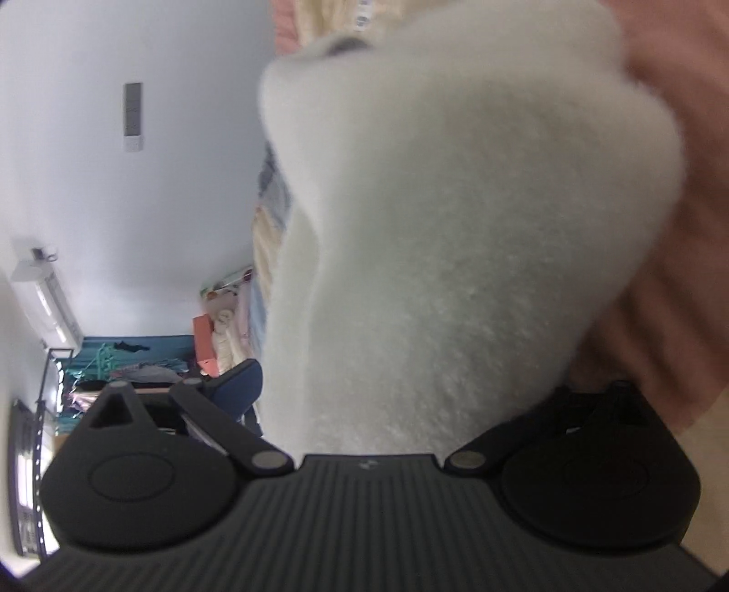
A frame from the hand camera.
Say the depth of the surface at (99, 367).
1.457 m
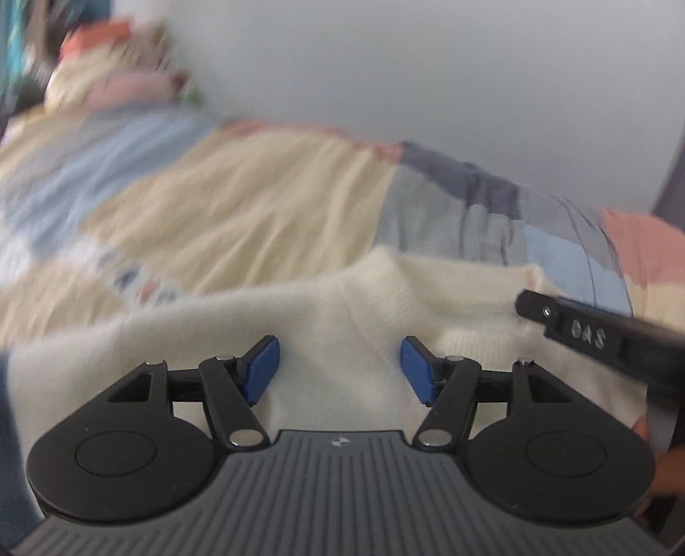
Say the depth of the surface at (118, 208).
0.231 m
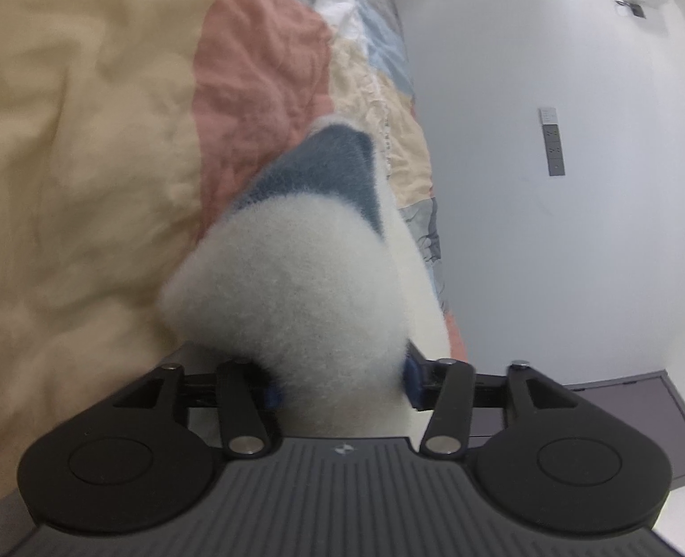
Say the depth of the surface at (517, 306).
1.628 m
